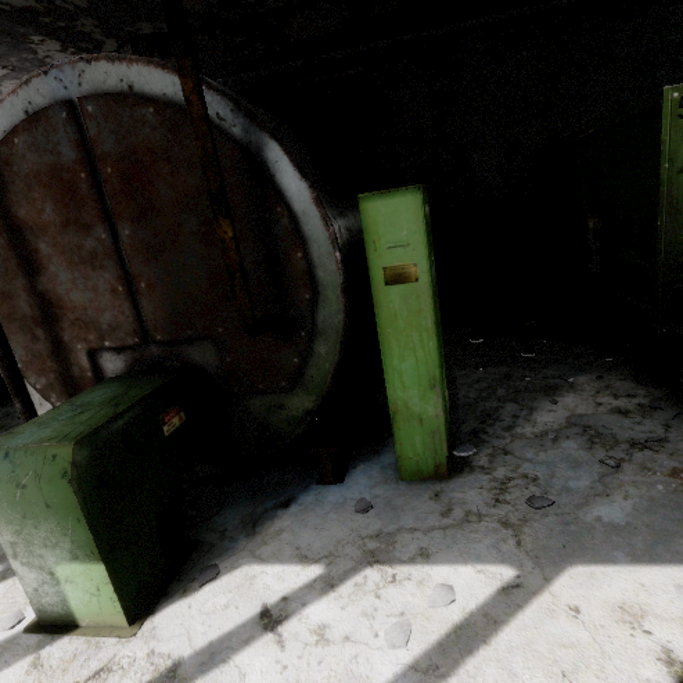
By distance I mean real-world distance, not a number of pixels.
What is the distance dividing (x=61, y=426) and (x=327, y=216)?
7.60 ft

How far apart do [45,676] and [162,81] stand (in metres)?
3.97

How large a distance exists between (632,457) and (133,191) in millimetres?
4656

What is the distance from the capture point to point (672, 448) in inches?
144

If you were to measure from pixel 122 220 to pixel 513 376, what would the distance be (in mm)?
4707

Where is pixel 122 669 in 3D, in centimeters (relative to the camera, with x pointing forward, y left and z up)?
(268, 129, -195)

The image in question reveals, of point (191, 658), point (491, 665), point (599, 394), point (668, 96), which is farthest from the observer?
point (599, 394)

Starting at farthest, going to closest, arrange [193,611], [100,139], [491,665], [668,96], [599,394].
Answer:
[599,394]
[668,96]
[100,139]
[193,611]
[491,665]

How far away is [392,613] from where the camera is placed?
267cm

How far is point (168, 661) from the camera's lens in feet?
8.75

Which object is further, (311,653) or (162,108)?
(162,108)

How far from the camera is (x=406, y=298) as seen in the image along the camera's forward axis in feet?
11.3

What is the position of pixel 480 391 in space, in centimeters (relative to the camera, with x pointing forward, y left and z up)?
(543, -175, -62)

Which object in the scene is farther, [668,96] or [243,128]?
[668,96]

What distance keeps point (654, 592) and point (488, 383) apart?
3304mm

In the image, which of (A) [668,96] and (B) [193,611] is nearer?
(B) [193,611]

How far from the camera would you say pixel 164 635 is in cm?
286

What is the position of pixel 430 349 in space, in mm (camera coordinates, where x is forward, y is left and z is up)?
(3526, -724, -66)

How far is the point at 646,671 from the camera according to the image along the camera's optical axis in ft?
6.80

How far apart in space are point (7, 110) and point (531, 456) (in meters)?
5.20

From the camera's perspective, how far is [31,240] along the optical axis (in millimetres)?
3928

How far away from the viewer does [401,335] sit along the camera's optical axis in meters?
3.54

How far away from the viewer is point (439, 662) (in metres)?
2.32
